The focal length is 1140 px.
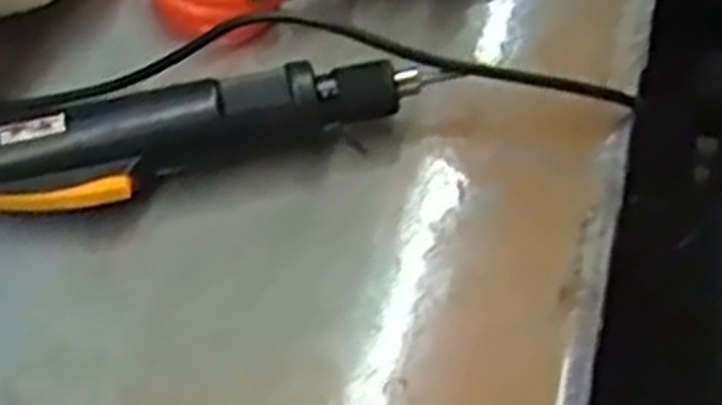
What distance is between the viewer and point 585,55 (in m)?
0.591

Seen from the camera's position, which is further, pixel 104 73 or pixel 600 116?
pixel 104 73

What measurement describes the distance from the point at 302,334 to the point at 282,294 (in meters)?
0.023

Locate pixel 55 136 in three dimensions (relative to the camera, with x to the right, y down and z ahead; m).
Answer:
(-0.137, -0.030, 0.507)

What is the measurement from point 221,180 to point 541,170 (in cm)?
14.9

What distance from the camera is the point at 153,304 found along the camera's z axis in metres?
0.504

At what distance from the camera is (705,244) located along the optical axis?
114.3cm

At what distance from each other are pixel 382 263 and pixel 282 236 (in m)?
0.050

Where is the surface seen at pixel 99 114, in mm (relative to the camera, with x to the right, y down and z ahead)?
(-118, -40, 513)

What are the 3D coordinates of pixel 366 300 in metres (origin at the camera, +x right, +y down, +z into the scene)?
(0.002, 0.043, 0.496)

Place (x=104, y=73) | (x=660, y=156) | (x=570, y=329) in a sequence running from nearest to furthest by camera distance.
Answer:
(x=570, y=329) < (x=104, y=73) < (x=660, y=156)

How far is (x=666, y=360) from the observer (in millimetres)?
1290

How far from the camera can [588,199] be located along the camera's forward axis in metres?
0.517

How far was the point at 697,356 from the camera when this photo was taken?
1.265 metres

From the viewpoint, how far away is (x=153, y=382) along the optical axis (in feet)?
1.582

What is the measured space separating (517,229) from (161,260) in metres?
0.160

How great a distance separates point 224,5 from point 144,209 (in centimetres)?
12.6

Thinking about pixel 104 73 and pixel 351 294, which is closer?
pixel 351 294

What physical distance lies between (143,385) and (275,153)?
0.131m

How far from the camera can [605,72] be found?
0.577 metres

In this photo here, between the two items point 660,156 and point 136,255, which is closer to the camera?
point 136,255

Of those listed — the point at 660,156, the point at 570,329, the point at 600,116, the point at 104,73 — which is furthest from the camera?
the point at 660,156

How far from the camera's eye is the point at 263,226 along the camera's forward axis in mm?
526
